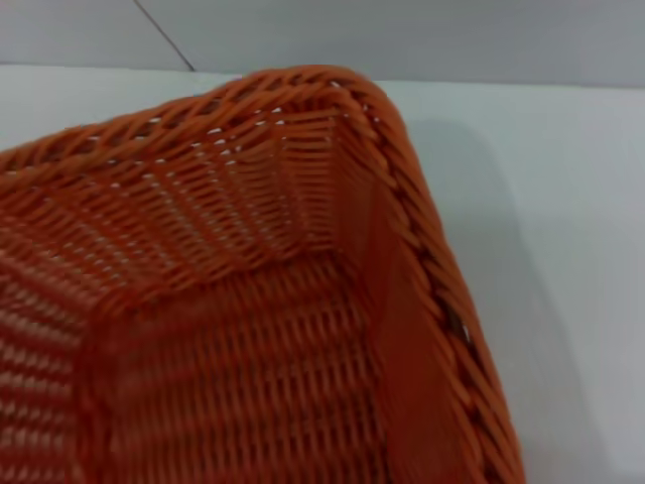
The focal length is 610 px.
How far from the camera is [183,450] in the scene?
11.52 inches

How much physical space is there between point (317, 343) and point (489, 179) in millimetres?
117

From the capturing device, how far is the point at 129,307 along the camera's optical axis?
331mm

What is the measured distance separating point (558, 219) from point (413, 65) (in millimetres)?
109

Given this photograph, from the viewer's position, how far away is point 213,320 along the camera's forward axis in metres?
0.316

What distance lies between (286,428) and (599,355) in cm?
14.0

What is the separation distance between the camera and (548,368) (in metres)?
0.263

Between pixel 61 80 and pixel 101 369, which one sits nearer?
pixel 101 369

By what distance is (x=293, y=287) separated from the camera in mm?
310

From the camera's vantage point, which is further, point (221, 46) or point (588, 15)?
point (221, 46)

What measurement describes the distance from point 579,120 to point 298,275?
6.23 inches

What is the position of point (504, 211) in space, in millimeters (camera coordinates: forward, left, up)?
(295, -84, 16)

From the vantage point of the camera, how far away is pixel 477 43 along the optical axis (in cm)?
29.0

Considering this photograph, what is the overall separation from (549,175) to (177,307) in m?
0.200

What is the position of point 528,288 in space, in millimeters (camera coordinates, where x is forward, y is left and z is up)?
(278, -90, -21)

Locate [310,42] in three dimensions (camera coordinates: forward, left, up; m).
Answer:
(0.324, 0.010, 0.106)

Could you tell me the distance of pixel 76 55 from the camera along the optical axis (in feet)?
1.375

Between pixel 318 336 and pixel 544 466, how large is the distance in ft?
0.369

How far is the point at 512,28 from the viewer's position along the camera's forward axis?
0.274m

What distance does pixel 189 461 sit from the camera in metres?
0.289
